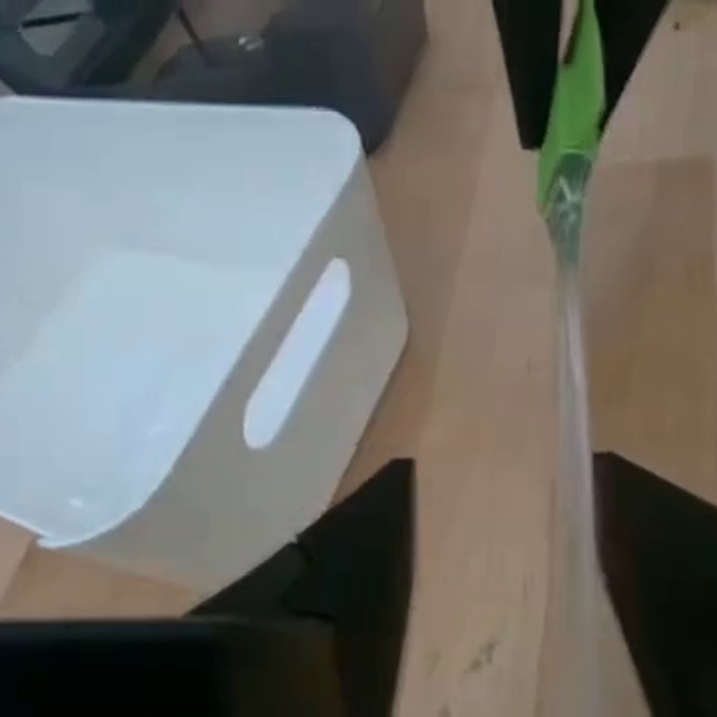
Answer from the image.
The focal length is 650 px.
The white bin located at (120, 371), left or right of the fingertips, and how much?
=> Roughly 5.6 in to the left.
What is the projected distance from the fingertips to the white bin located at (120, 371) along the approach direction?
=> 5.9 in in the pointing direction.
